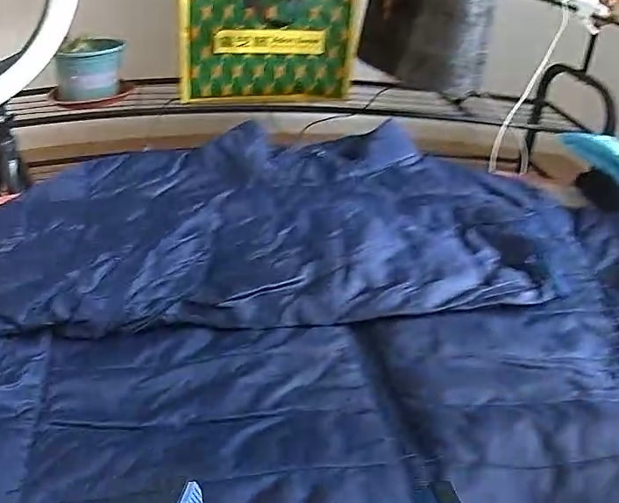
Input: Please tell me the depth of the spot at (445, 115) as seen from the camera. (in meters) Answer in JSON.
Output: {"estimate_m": 1.140}
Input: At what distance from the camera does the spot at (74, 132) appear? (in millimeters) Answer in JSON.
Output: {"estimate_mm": 1242}
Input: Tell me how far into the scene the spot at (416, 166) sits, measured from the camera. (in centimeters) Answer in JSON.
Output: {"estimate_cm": 55.4}
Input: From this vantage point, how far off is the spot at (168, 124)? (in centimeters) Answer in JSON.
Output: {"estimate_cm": 127.7}
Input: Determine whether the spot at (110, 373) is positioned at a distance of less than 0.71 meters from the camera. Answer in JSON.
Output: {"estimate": true}
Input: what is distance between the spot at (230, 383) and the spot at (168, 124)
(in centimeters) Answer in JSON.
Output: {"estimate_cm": 109.7}
